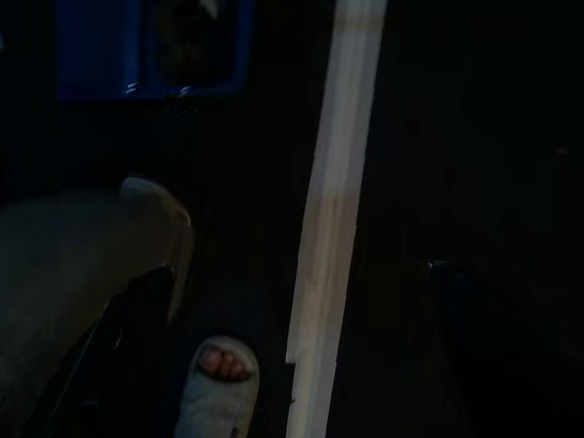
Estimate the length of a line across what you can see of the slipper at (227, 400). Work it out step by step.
True size: about 9.8 cm
Endpoints: (183, 390), (253, 406)
Size in pixels = sqrt((253 - 183)^2 + (406 - 390)^2) = 72 px
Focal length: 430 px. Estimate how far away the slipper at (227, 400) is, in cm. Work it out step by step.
Distance from the camera = focal length * true size / size in pixels = 430 * 9.8 / 72 = 58.5 cm
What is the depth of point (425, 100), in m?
0.587
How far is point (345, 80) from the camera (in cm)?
57.3
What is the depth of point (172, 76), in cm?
50.9
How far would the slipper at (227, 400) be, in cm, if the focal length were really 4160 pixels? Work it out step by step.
Distance from the camera = focal length * true size / size in pixels = 4160 * 9.8 / 72 = 566.2 cm
